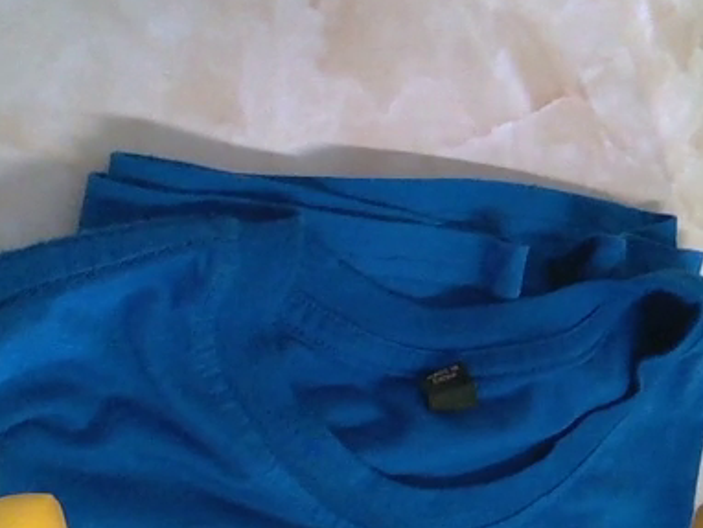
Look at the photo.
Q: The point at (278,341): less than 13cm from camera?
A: No.
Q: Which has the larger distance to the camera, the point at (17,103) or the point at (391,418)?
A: The point at (391,418).
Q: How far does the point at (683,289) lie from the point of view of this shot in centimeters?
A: 25.2cm.
